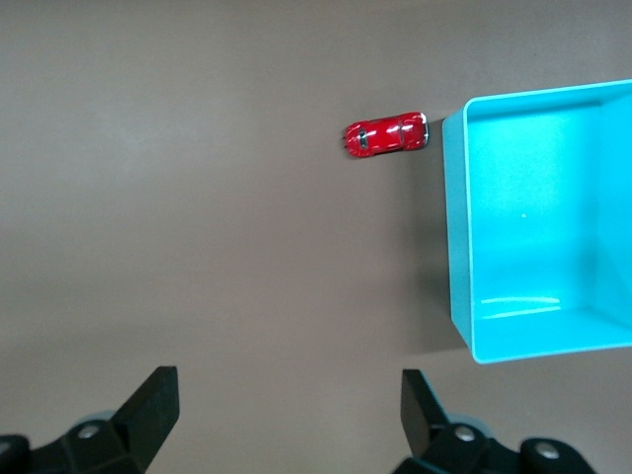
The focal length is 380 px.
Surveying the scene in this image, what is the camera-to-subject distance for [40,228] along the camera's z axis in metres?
0.49

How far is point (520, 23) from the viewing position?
1.523 feet

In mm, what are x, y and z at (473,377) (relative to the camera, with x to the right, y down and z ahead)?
(226, 203, 555)

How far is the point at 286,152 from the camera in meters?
0.48

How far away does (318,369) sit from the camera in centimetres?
54.5

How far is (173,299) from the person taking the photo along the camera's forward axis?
1.704 ft

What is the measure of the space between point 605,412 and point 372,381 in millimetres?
354

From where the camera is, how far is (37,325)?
52.4cm

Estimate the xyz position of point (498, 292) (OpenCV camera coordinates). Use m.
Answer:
(0.252, 0.076, 0.533)

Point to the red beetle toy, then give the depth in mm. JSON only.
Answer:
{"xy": [384, 135], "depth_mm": 477}

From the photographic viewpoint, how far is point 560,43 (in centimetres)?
46.8

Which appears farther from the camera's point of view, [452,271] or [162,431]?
[452,271]

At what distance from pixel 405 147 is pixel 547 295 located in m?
0.30

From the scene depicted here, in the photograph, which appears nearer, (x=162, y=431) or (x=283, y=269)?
(x=162, y=431)

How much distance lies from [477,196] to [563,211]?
4.78 inches

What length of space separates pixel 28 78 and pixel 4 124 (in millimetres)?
65

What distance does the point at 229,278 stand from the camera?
1.688 feet
